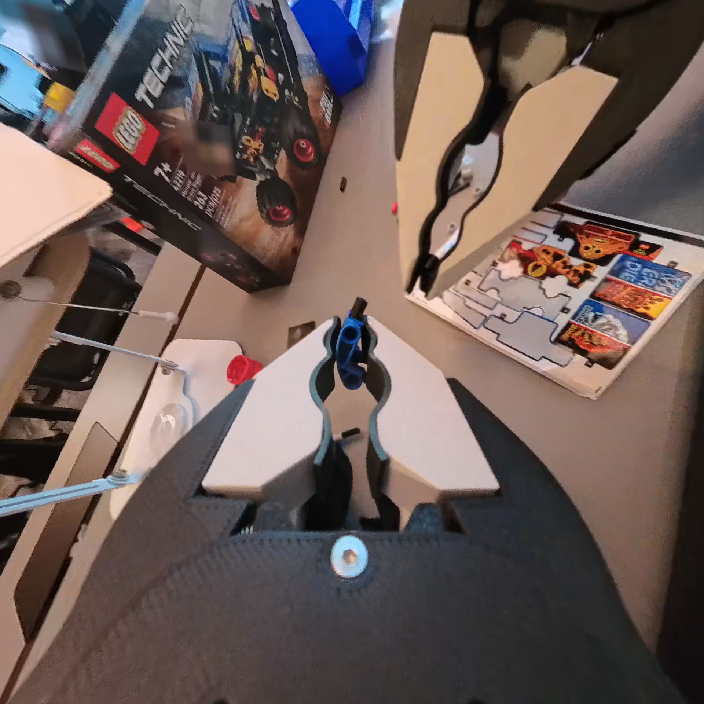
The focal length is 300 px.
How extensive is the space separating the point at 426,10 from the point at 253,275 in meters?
0.251

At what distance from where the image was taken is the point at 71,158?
199 millimetres

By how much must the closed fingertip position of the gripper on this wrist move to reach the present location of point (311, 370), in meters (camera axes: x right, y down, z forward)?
(-0.014, 0.021, -0.054)

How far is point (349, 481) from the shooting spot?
22.1 centimetres

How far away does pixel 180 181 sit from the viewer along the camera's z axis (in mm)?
223

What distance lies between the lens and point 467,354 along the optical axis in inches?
8.24

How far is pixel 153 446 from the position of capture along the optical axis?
1.112ft

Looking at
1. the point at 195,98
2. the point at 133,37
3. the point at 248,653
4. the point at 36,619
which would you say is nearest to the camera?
the point at 248,653

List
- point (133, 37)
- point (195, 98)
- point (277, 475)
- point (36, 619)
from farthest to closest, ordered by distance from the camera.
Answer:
point (36, 619)
point (195, 98)
point (133, 37)
point (277, 475)

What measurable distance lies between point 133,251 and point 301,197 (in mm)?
3087

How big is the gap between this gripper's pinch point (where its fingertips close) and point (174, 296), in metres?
0.417

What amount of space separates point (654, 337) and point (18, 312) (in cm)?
38.6

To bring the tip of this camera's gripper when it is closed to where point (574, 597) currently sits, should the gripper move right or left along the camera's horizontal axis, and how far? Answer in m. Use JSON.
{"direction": "right", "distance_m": 0.036}

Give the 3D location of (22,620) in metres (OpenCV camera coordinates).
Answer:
(-0.429, 0.349, 0.384)

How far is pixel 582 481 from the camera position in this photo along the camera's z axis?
15.8 cm

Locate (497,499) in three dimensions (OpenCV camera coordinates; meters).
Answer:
(0.030, 0.031, 0.062)

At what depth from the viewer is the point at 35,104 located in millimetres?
4424

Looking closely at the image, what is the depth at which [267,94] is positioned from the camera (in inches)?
11.14

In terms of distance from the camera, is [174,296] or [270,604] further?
[174,296]

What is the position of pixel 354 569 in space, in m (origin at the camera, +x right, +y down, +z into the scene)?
(0.000, 0.038, 0.052)

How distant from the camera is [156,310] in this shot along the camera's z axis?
47.2 centimetres

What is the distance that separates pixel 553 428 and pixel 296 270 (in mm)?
276

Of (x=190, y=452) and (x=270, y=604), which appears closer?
(x=270, y=604)

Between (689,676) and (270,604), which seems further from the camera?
(689,676)

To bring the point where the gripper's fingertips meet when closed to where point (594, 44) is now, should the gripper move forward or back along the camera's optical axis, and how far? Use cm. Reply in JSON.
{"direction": "back", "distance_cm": 5.9}

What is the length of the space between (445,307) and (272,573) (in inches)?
8.21

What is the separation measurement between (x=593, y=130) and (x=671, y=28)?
0.080 ft
